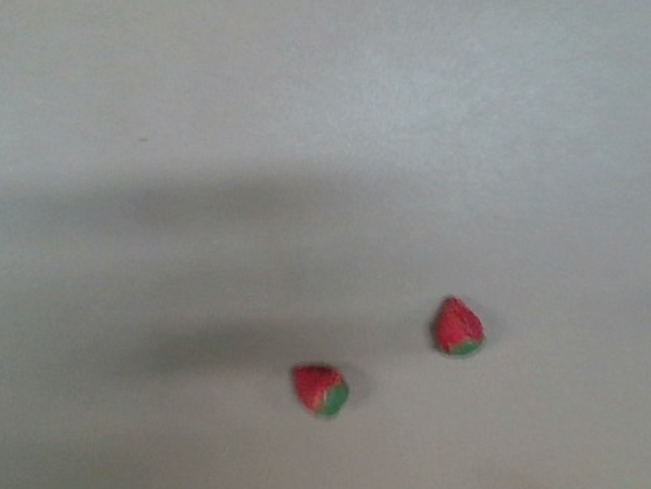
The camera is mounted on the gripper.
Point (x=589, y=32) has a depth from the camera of 37cm.
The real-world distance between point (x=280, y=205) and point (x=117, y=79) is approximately 13cm.
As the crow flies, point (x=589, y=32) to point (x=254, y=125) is 21cm.
